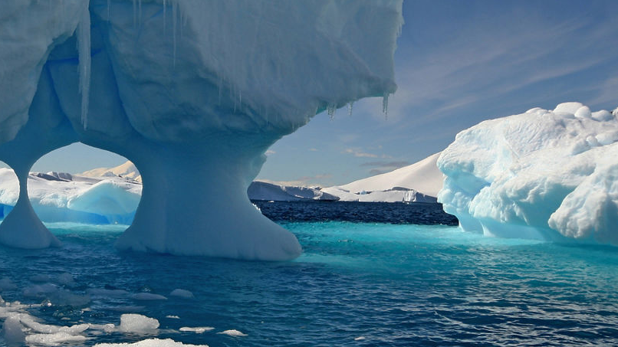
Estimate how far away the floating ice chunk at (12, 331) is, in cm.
732.8
